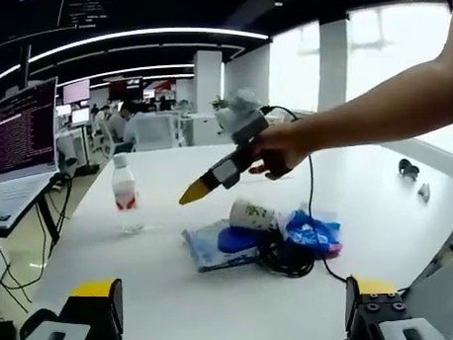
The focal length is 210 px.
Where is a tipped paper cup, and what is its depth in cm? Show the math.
Pixel: (254, 213)
Edge pixels: (230, 212), (275, 218)
Size in pixels = √((275 − 230)² + (218 − 212)²) = 45 px
Actual size ≈ 9.3 cm
Distance = focal length × actual size ÷ size in pixels = 210 × 9.3 ÷ 45 = 43.4 cm
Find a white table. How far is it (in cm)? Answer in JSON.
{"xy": [217, 324], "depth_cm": 25.0}
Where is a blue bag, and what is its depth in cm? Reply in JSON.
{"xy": [314, 233], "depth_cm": 38.9}
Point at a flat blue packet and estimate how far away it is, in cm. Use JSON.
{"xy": [205, 247], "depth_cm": 39.1}
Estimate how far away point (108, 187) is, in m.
0.67
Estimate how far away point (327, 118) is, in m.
0.26
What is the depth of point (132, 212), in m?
0.41
